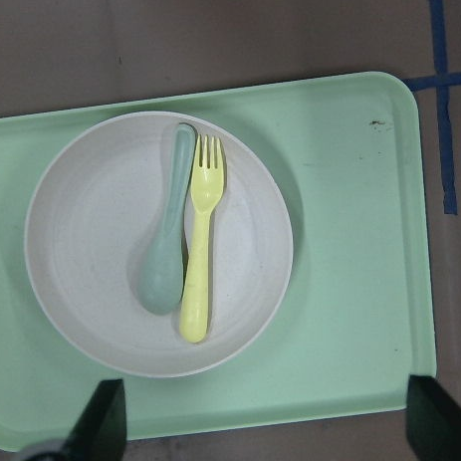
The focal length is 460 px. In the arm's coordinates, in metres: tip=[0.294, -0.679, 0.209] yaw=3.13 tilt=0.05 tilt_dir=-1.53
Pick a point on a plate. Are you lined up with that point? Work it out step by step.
Plate: at (98, 202)
Spot straight below the gripper: (247, 282)
Error right in the picture ≈ -0.114 m
Error up in the picture ≈ 0.066 m
Picture right, in the arm's axes = (cos(yaw), sin(yaw)) = (cos(3.13), sin(3.13)) = (-1.000, 0.012)
Picture up, in the arm's axes = (-sin(yaw), cos(yaw)) = (-0.012, -1.000)
Move = error right × picture right + error up × picture up = -0.114 × (-1.000, 0.012) + 0.066 × (-0.012, -1.000) = (0.113, -0.067) m
Goal = tip + move = (0.294, -0.679) + (0.113, -0.067) = (0.407, -0.746) m
Length of the move = √(0.113² + (-0.067)²) = 0.131 m
Lined up (within 0.02 m)? 0.131 ≥ 0.02, so no
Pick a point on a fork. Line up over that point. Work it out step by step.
Fork: at (208, 171)
Spot straight below the gripper: (247, 282)
Error right in the picture ≈ -0.028 m
Error up in the picture ≈ 0.087 m
Picture right, in the arm's axes = (cos(yaw), sin(yaw)) = (cos(3.13), sin(3.13)) = (-1.000, 0.012)
Picture up, in the arm's axes = (-sin(yaw), cos(yaw)) = (-0.012, -1.000)
Move = error right × picture right + error up × picture up = -0.028 × (-1.000, 0.012) + 0.087 × (-0.012, -1.000) = (0.027, -0.087) m
Goal = tip + move = (0.294, -0.679) + (0.027, -0.087) = (0.321, -0.766) m
Length of the move = √(0.027² + (-0.087)²) = 0.091 m
Lined up already (within 0.02 m)? 0.091 ≥ 0.02, so no
